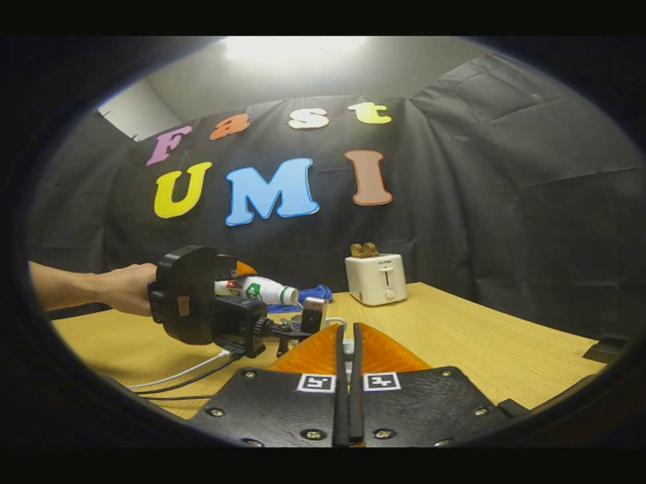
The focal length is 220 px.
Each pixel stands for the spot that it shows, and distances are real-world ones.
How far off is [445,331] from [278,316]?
421 millimetres

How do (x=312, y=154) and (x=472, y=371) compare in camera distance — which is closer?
(x=472, y=371)

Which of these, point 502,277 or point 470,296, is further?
point 470,296

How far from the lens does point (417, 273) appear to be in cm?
74.1

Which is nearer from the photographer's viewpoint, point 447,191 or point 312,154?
point 447,191

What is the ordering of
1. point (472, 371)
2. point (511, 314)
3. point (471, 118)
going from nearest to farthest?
point (472, 371), point (511, 314), point (471, 118)

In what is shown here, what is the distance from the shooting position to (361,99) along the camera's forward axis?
0.870 m

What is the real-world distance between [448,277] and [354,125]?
827 millimetres

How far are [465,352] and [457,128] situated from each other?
2.803 ft

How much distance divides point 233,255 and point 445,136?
100.1cm

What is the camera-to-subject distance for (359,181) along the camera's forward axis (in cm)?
78.0

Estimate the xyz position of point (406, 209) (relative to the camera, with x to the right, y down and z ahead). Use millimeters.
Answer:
(317, -144, 765)

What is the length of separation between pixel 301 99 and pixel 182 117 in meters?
0.909

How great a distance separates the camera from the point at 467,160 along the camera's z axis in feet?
1.863

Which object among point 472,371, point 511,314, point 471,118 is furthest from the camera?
point 471,118

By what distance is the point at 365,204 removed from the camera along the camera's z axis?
773 millimetres

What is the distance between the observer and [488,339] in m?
0.209

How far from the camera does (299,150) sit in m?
0.814

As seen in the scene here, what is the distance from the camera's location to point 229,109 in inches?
38.47

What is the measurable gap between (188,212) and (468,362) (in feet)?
3.412

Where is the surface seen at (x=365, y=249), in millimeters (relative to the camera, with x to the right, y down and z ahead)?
(127, 26, 626)

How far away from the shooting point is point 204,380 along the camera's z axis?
211mm

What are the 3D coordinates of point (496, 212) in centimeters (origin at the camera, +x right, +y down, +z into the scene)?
(51.7, -10.6, 47.8)
